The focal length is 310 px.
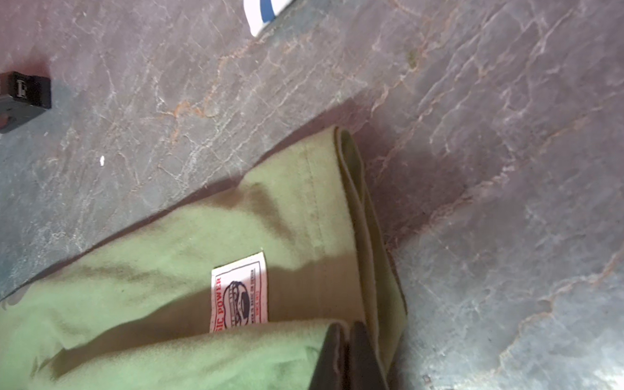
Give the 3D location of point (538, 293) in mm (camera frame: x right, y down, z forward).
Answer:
(89, 36, 119)

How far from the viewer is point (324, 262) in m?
0.150

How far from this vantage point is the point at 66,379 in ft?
0.813

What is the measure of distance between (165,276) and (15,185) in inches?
9.95

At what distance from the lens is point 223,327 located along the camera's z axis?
18.6 cm

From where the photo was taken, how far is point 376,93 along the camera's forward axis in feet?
0.495

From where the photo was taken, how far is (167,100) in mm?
233

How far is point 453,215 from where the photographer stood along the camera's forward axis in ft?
0.440

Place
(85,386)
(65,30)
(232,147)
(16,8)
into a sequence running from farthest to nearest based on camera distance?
(16,8)
(65,30)
(85,386)
(232,147)

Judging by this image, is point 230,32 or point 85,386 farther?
point 85,386

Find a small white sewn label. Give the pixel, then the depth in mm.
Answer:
(239, 293), 181 mm

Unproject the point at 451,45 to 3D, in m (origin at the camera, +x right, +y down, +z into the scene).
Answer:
(0.064, -0.064, 0.132)

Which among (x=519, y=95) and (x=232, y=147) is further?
(x=232, y=147)

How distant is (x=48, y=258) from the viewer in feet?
1.034

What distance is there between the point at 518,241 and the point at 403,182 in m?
0.052

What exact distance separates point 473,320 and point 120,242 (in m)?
0.237

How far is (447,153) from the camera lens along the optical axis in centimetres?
13.4
